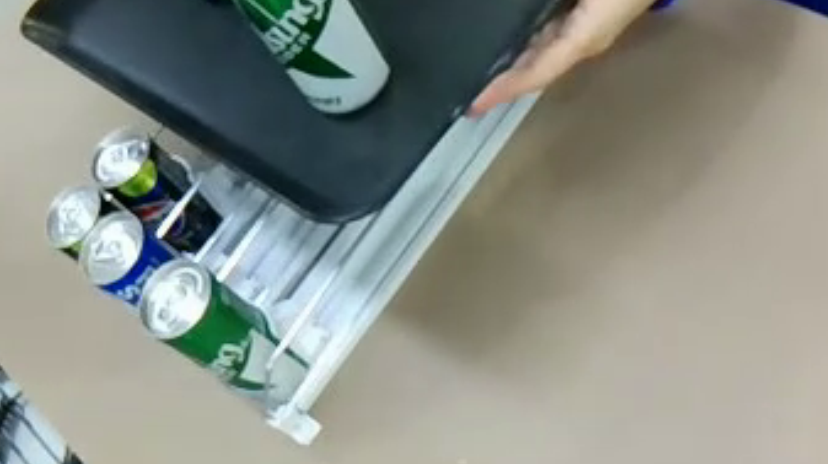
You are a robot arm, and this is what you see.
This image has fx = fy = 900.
What would you say the width of the green can near (190, 310) is in cm?
approximately 4.6 cm
Compute the depth of the green can near (190, 310) in camera coordinates. (in cm)
approximately 51.1 cm
What's the range from the camera to the rack near (320, 278) in cm?
approximately 65.1 cm
